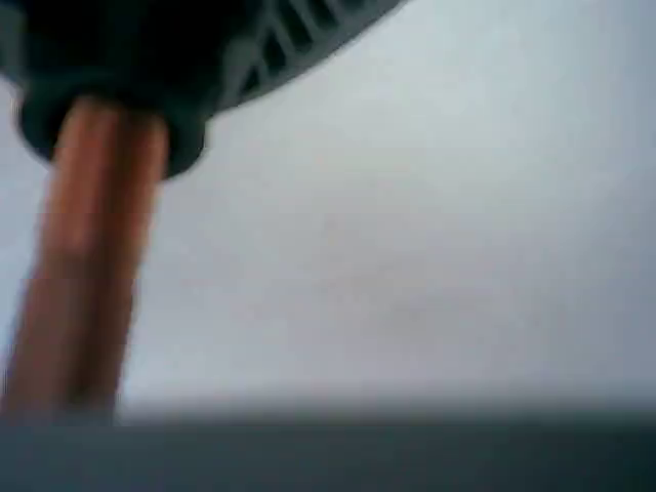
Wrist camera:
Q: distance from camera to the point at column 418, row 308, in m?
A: 0.261 meters
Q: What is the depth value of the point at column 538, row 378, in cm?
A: 23.0 centimeters
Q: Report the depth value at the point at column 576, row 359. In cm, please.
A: 23.6 centimeters
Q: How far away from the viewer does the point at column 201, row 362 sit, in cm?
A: 24.8 centimeters
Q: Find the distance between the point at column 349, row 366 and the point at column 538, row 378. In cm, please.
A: 9.3 centimeters
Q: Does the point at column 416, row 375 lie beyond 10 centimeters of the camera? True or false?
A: true
